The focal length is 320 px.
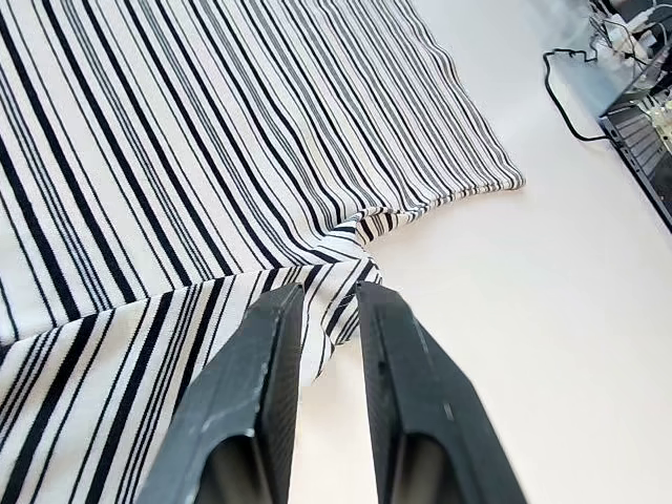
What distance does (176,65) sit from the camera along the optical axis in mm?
182

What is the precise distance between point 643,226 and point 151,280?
1.956 ft

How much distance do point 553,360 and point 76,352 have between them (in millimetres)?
282

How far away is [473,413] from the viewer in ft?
0.186

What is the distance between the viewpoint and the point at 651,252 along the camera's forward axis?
0.418m

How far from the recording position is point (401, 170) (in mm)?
239

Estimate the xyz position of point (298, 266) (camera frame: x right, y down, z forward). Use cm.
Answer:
(-1.8, -0.2, 16.2)

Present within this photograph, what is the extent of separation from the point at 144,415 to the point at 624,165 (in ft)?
2.274

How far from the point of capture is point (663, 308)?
36.8 centimetres

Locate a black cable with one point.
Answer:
[553,96]

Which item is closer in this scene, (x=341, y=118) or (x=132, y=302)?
(x=132, y=302)

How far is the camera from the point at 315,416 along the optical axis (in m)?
0.137

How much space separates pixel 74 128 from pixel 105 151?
1.6cm

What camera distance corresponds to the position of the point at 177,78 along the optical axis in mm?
179

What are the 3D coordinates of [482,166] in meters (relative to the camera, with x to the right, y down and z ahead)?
(0.137, -0.095, 0.295)

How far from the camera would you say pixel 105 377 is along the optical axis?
0.113 meters

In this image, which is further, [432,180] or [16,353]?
[432,180]
